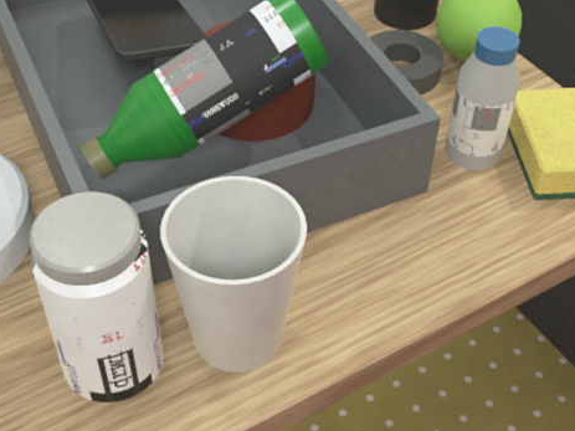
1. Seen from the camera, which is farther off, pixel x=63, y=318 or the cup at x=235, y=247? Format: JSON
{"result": "cup at x=235, y=247"}
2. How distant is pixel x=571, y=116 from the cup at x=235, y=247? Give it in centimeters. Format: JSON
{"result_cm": 30.2}
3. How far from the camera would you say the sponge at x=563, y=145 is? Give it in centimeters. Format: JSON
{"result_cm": 68.6}
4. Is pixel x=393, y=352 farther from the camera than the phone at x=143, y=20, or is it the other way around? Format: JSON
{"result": "phone at x=143, y=20"}
